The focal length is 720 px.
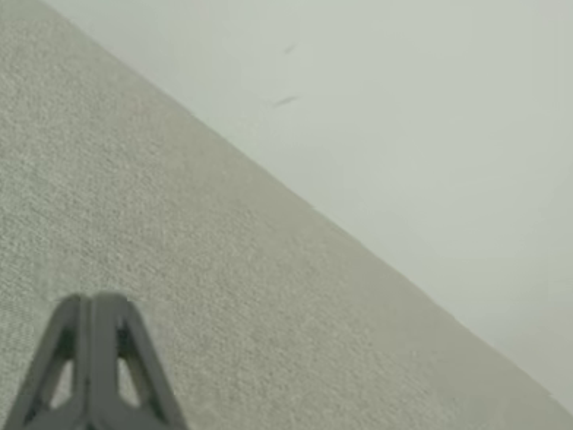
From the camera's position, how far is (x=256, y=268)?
32.7 centimetres

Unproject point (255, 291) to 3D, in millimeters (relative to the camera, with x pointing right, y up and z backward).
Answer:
(-14, -33, -312)

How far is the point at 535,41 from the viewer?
657 millimetres

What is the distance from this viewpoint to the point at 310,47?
61.3 centimetres

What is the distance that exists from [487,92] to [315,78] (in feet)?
0.488

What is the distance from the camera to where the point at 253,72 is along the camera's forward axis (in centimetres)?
61.3

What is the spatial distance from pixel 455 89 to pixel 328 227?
0.249 m

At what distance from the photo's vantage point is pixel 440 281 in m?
0.801

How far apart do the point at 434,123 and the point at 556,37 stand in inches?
4.33

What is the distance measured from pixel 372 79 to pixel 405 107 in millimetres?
43

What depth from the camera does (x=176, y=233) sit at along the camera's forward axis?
0.948 feet

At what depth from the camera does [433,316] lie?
52.4cm

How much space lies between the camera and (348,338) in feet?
1.185

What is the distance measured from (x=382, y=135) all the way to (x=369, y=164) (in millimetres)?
30

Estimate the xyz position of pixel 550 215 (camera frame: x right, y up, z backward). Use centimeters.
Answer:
(24.1, -0.2, -77.5)

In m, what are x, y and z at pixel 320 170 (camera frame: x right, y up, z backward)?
(0.026, 0.040, -0.686)

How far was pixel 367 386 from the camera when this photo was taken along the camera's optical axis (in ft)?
1.115
